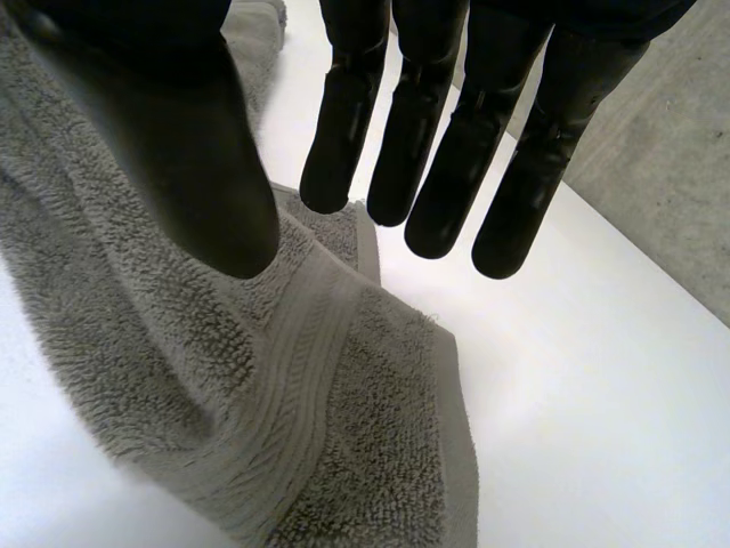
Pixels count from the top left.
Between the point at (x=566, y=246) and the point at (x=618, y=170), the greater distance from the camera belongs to the point at (x=618, y=170).
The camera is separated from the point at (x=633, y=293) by 0.48 meters.
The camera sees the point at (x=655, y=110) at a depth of 0.56 meters.
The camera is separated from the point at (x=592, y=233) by 0.55 meters.
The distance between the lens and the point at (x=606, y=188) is 0.62 meters.
